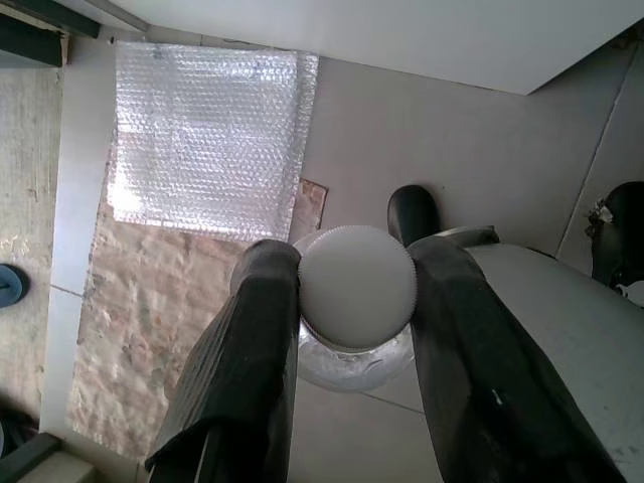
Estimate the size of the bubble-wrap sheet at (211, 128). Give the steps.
Actual size ≈ 28.8 cm
Edge pixels: (205, 233), (217, 48)
Size in pixels = √((217 − 205)² + (233 − 48)²) = 185 px
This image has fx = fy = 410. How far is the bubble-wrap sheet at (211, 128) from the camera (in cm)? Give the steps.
Depth = focal length × actual size / size in pixels = 410 × 28.8 / 185 = 63.8 cm
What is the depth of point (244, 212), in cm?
65.7
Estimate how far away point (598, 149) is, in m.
0.550
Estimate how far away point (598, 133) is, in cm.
54.7
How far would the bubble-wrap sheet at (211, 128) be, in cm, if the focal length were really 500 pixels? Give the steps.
Depth = focal length × actual size / size in pixels = 500 × 28.8 / 185 = 77.8 cm
